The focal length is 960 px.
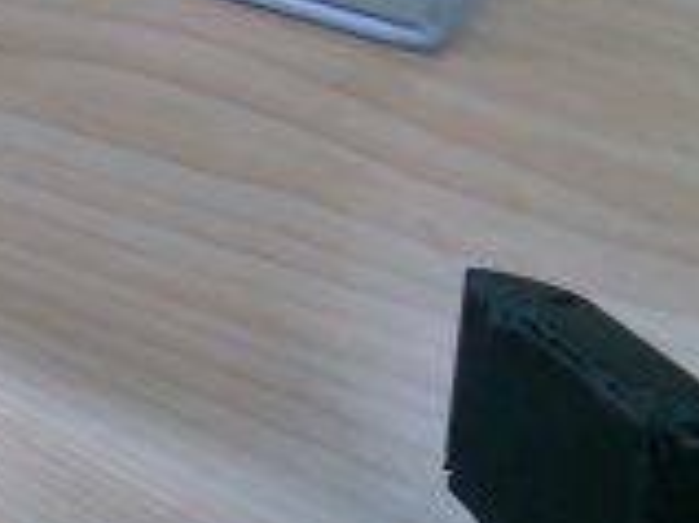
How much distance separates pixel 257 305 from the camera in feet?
0.571

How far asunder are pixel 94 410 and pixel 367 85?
0.091 metres

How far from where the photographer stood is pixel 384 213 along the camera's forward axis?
190 mm

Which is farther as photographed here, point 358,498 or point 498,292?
point 358,498

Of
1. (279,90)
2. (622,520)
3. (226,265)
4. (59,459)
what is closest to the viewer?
(622,520)

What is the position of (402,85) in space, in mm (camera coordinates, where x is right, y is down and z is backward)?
(10, -37, -208)

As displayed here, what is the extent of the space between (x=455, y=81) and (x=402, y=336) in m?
0.063

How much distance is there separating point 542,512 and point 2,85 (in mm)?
149

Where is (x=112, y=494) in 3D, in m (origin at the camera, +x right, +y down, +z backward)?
(-0.038, 0.038, -0.151)

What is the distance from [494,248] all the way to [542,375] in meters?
0.103

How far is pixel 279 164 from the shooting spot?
0.629 ft

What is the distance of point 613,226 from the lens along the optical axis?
0.196 metres

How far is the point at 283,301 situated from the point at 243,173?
0.030m

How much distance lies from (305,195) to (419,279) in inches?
1.07

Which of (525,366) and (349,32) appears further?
(349,32)

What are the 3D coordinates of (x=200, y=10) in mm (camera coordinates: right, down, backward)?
(-33, -56, -211)

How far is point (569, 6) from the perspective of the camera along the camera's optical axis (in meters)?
0.227

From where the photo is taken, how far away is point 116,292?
0.560ft

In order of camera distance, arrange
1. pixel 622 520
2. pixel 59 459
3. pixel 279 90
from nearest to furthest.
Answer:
1. pixel 622 520
2. pixel 59 459
3. pixel 279 90

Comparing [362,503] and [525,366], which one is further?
[362,503]

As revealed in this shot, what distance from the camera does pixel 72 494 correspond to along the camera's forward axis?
0.150 metres

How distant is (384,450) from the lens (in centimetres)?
16.4

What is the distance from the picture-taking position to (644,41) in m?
0.224
